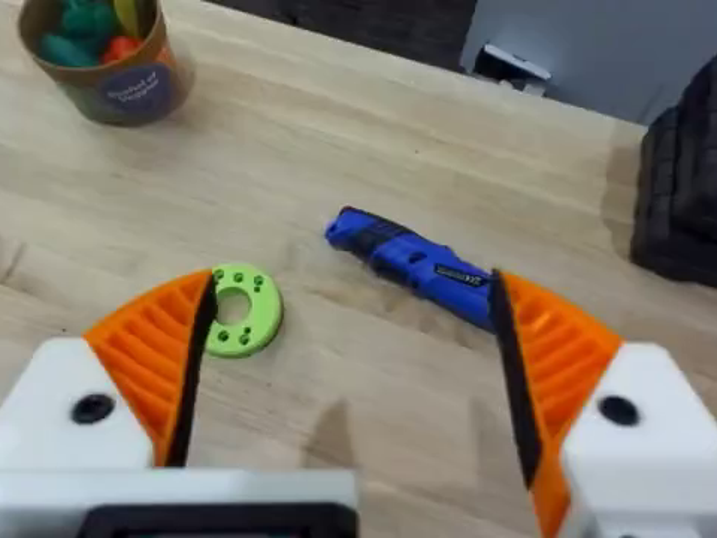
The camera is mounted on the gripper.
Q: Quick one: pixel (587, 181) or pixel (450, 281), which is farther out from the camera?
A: Of pixel (450, 281) and pixel (587, 181), the more remote from the camera is pixel (587, 181).
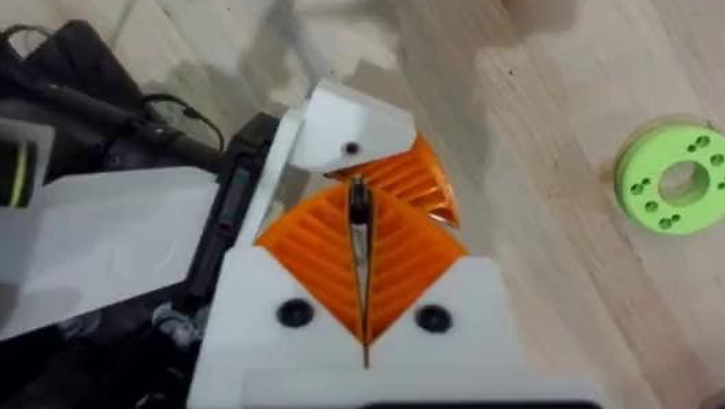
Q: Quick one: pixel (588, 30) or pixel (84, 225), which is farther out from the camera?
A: Of pixel (84, 225) and pixel (588, 30), the more remote from the camera is pixel (588, 30).
